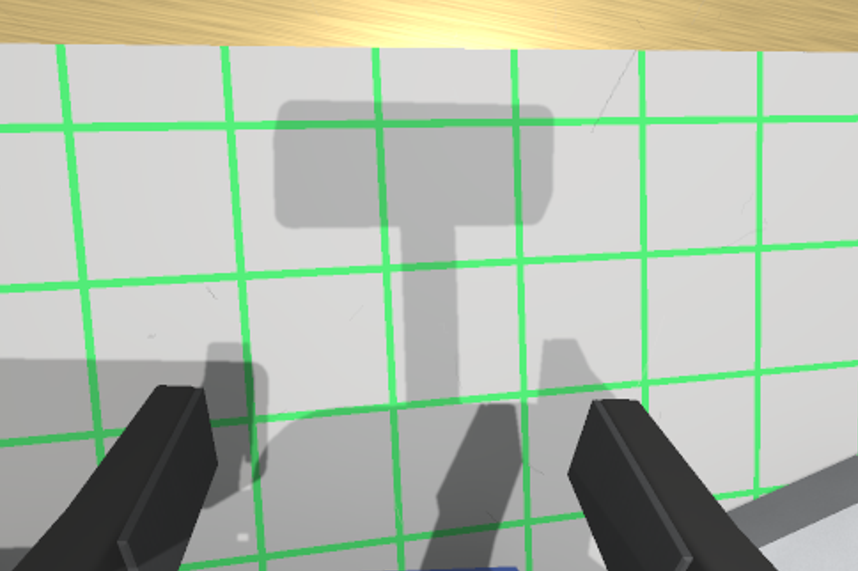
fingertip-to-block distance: 144 millimetres
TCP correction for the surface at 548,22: 44 millimetres to the right / 80 millimetres up
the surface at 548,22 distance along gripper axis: 80 millimetres
